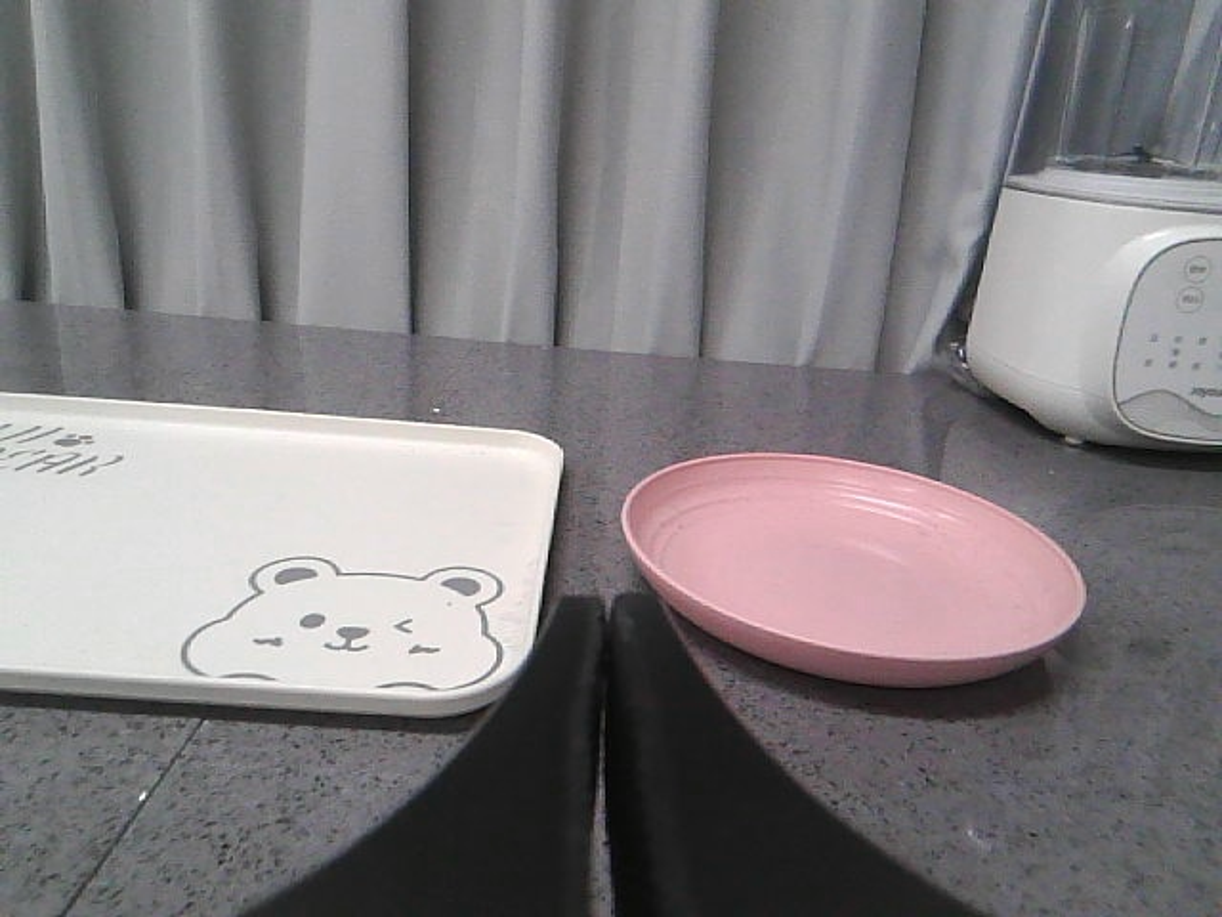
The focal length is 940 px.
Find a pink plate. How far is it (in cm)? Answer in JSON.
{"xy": [852, 564], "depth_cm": 44.5}
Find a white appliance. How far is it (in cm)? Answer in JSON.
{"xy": [1117, 308], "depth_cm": 60.1}
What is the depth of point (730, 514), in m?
0.48
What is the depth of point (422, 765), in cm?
30.1
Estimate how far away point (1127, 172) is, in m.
0.66
